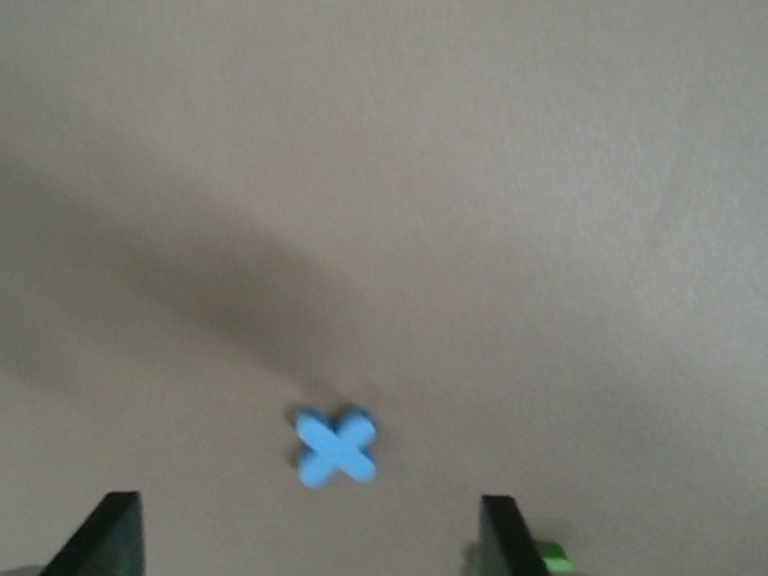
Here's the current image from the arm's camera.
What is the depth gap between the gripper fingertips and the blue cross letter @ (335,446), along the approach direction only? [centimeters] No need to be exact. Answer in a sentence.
The axial distance from the jaws to the blue cross letter @ (335,446) is 6 cm.
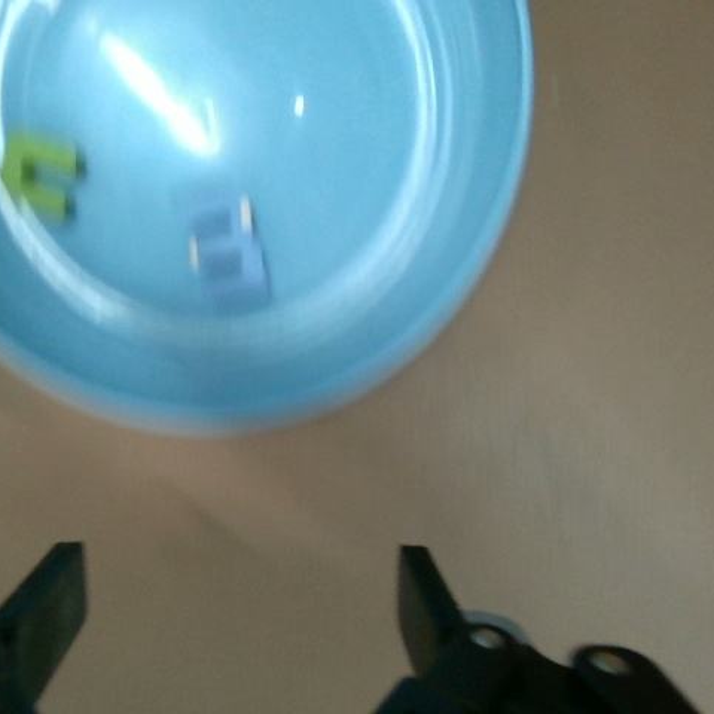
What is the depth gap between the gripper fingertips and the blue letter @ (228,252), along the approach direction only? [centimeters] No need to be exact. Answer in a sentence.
The axial distance from the jaws to the blue letter @ (228,252) is 4 cm.
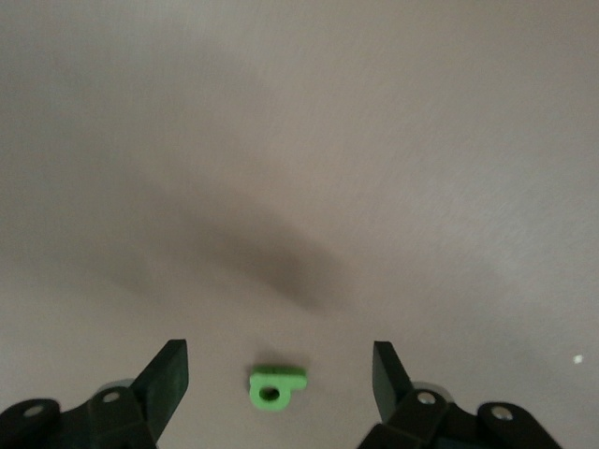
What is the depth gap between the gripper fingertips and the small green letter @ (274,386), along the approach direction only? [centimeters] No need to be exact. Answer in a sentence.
The axial distance from the jaws to the small green letter @ (274,386) is 4 cm.
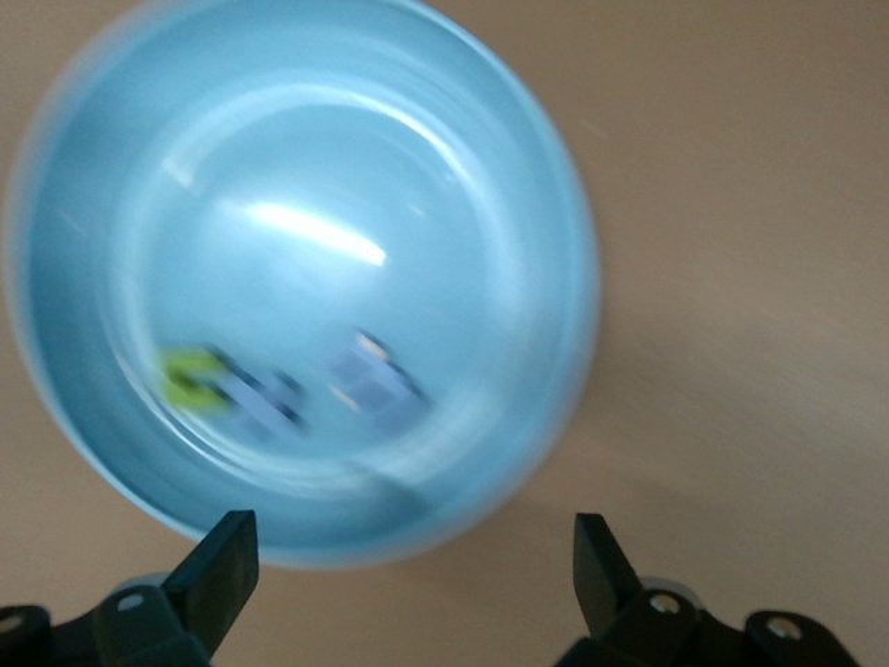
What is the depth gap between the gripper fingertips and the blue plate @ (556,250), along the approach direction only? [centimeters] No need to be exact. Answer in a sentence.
The axial distance from the jaws to the blue plate @ (556,250) is 3 cm.
